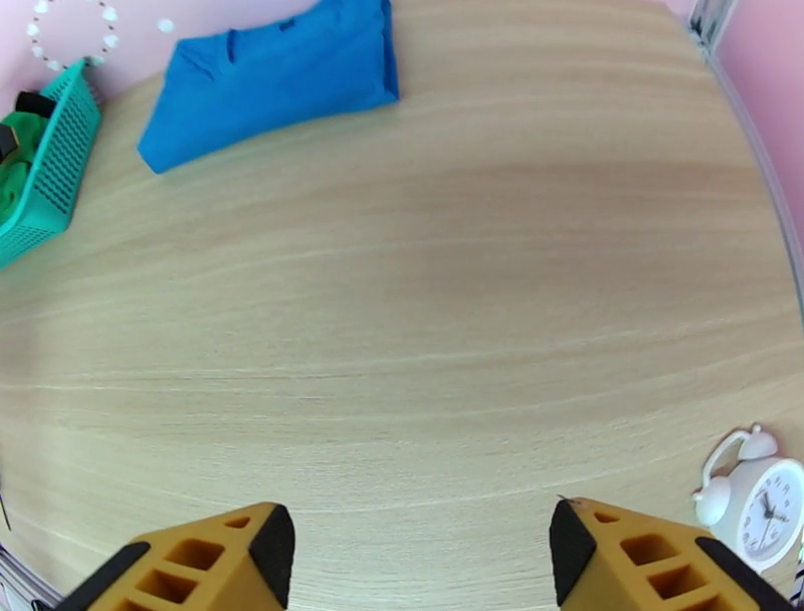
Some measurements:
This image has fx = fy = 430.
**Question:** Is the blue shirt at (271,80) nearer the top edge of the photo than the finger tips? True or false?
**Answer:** true

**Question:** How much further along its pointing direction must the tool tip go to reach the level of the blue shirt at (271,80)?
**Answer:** 31.5cm

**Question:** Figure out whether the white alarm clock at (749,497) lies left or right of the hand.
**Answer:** right

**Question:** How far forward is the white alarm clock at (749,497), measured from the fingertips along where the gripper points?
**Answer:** 5.4cm

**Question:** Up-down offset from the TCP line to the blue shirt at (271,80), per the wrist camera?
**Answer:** 12.6cm up

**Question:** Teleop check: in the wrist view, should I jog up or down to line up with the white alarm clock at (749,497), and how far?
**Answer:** 11.0cm down

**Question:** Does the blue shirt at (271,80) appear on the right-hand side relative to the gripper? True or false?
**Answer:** false

